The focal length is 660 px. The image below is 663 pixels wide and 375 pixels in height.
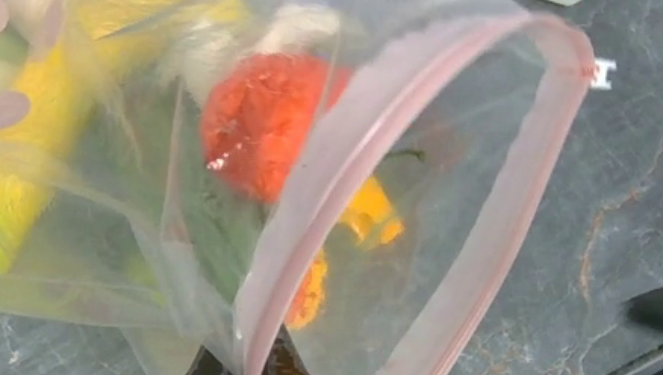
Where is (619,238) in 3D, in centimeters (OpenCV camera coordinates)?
(22.3, 4.1, 53.6)

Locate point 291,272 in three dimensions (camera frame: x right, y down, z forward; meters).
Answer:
(-0.006, 0.013, 0.102)

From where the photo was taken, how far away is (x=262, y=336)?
107mm

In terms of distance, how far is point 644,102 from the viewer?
586 mm

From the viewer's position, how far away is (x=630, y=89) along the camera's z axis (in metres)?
0.581

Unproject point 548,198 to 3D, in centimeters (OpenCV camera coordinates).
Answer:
(16.1, 1.0, 51.2)

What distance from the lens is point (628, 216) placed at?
54.6 centimetres

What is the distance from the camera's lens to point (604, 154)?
550 mm

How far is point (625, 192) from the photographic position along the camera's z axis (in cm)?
55.0

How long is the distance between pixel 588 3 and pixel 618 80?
2.71 inches

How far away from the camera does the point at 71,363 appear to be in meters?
0.335

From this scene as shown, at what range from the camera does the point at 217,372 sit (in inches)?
4.12

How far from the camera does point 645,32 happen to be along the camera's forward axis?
608 mm
